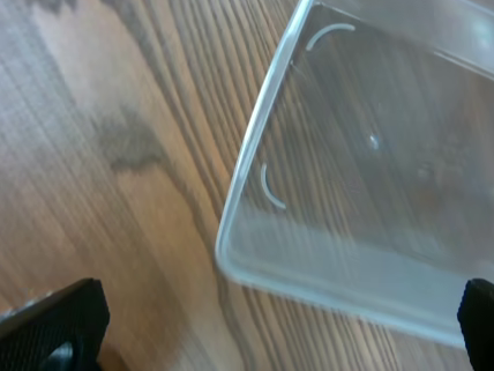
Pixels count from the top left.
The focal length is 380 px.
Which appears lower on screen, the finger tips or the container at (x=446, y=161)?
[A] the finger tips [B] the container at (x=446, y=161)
A
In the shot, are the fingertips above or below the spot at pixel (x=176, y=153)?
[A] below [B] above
A
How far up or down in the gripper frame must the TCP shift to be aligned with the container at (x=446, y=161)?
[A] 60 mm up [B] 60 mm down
B
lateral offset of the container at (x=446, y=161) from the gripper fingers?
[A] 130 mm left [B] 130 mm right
B
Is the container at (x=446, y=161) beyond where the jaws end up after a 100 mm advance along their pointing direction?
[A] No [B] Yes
B
